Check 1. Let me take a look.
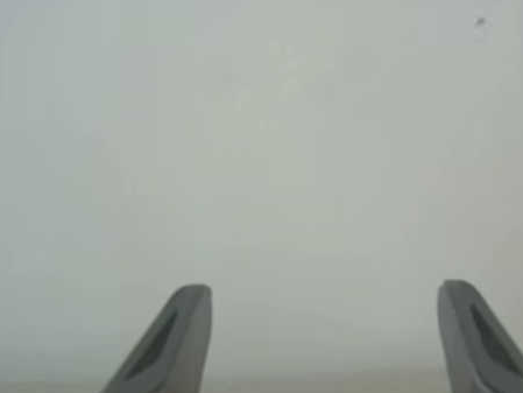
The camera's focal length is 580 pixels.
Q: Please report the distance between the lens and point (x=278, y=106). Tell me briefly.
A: Maybe 16.9 inches.
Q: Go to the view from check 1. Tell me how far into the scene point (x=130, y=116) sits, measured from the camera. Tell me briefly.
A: 17.2 inches, roughly.
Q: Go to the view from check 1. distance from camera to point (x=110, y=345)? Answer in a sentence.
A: I'd say 19.1 inches.
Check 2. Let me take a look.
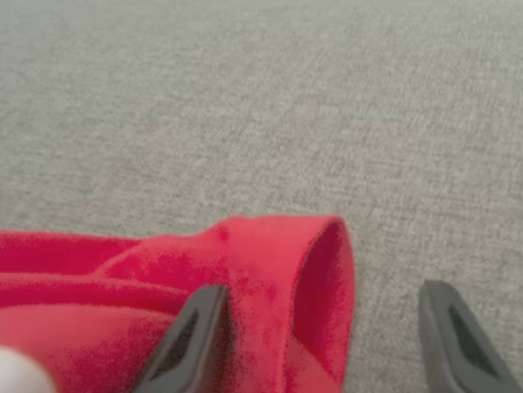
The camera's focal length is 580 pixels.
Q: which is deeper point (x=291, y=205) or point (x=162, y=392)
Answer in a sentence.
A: It would be point (x=291, y=205).
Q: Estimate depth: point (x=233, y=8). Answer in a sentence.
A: It's about 8.7 inches away.
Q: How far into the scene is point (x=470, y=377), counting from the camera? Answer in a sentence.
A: I'd say 3.1 inches.
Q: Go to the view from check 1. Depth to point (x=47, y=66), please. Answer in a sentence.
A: That's 16.9 inches.
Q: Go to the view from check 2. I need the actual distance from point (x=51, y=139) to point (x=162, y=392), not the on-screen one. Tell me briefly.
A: Approximately 4.2 inches.
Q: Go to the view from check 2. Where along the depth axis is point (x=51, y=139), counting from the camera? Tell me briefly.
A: Somewhere near 6.7 inches.
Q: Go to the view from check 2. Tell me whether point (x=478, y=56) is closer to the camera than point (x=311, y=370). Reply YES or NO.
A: NO
